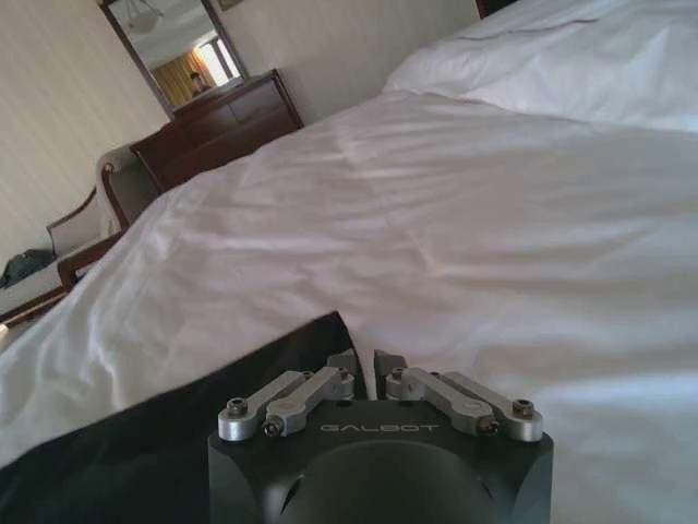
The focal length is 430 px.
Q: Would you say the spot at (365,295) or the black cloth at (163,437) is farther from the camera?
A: The spot at (365,295)
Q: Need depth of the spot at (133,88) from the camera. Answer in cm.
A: 322.9cm
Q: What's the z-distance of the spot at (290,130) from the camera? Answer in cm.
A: 303.3cm
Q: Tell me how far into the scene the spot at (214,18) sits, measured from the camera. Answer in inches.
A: 120.6in
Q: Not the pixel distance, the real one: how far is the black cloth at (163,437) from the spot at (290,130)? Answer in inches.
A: 115.8in
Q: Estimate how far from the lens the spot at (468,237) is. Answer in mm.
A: 395mm
